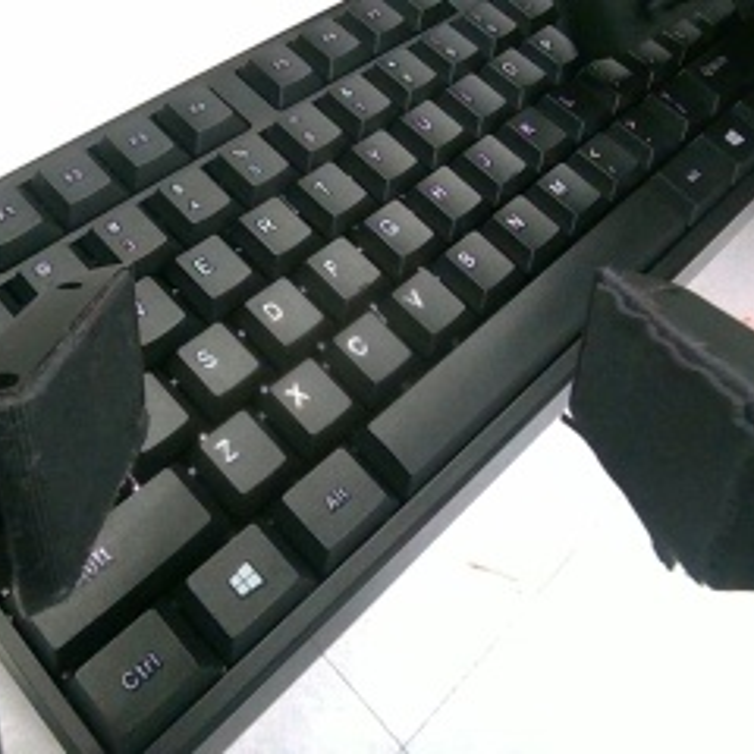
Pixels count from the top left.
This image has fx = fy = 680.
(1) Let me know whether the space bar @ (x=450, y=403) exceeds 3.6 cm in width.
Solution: no
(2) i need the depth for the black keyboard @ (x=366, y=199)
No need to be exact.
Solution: The black keyboard @ (x=366, y=199) has a depth from the camera of 17 cm.
